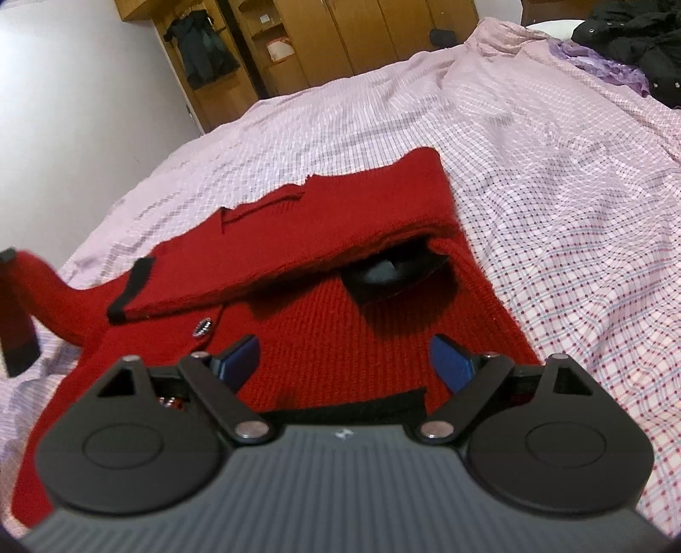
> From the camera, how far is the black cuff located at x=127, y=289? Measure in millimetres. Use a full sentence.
In this image, the depth of the black cuff located at x=127, y=289 is roughly 347 mm.
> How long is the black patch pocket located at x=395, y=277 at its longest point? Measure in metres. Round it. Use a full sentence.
The longest side of the black patch pocket located at x=395, y=277 is approximately 0.06 m.
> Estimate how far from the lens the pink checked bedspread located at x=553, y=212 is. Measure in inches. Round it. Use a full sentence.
The distance between the lens and the pink checked bedspread located at x=553, y=212 is 8 in.
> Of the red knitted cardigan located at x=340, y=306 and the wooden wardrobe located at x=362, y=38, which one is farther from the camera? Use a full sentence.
Ranking the wooden wardrobe located at x=362, y=38 and the red knitted cardigan located at x=340, y=306 by depth, the farther comes out as the wooden wardrobe.
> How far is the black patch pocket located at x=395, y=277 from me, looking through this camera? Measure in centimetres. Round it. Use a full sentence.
Measured from the camera, the black patch pocket located at x=395, y=277 is 21 cm away.
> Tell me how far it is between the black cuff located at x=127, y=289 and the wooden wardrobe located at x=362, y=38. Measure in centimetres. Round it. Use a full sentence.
The vector from the black cuff located at x=127, y=289 to the wooden wardrobe located at x=362, y=38 has a length of 260 cm.
